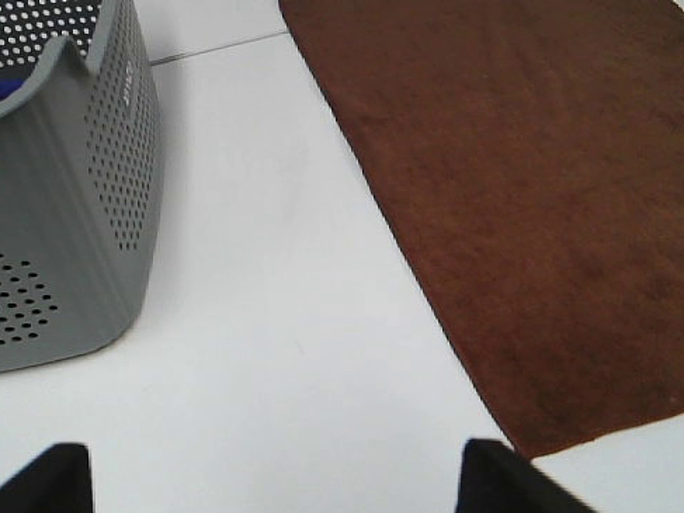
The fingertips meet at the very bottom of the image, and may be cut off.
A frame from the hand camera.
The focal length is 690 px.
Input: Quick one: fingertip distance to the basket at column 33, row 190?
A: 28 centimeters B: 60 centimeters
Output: A: 28 centimeters
